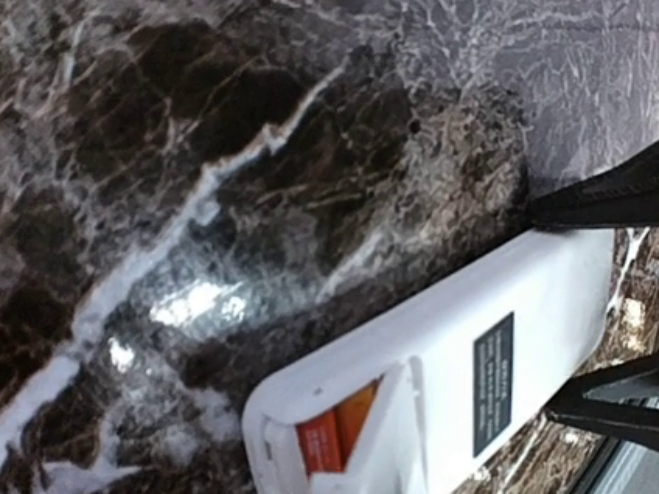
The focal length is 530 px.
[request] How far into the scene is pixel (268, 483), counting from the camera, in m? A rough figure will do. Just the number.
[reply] 0.09
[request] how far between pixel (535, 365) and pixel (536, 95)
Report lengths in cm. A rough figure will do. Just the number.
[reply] 8
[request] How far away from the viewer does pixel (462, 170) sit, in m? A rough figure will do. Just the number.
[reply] 0.13
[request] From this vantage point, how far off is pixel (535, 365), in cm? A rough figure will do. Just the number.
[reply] 13
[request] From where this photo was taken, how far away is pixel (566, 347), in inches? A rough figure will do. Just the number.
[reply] 6
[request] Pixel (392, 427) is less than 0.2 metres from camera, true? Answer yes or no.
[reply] yes
